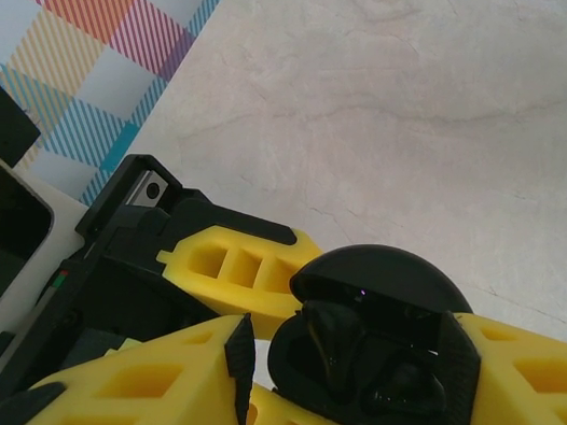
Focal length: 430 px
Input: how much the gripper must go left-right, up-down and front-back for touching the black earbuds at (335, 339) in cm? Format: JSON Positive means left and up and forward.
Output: {"left_cm": 0.2, "up_cm": -0.4, "forward_cm": 0.3}
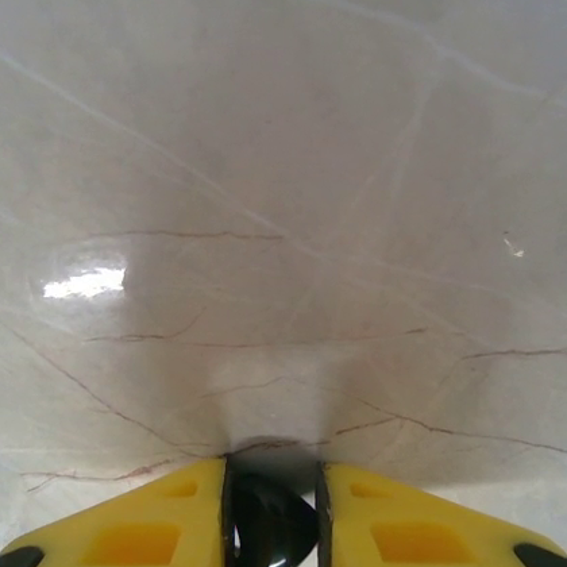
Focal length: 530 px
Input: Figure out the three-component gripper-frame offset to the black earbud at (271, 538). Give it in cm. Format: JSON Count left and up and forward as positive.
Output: {"left_cm": 0.1, "up_cm": -0.2, "forward_cm": -0.8}
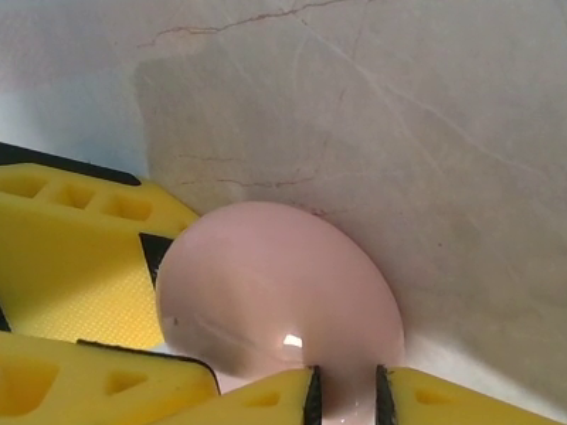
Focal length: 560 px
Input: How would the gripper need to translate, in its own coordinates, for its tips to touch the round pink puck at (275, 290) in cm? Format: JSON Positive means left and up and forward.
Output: {"left_cm": 1.2, "up_cm": 1.5, "forward_cm": 0.8}
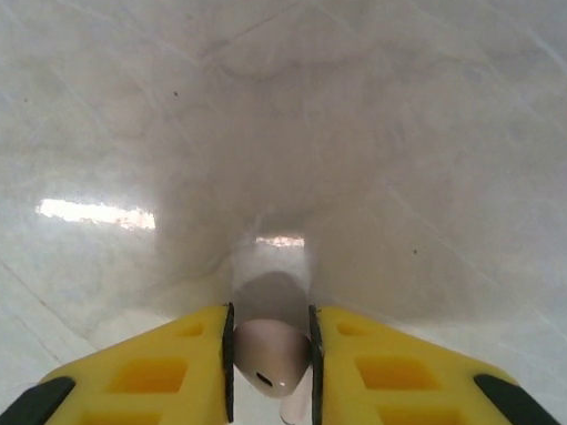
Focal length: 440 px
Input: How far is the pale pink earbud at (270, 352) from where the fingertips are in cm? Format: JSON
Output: {"answer_cm": 0.7}
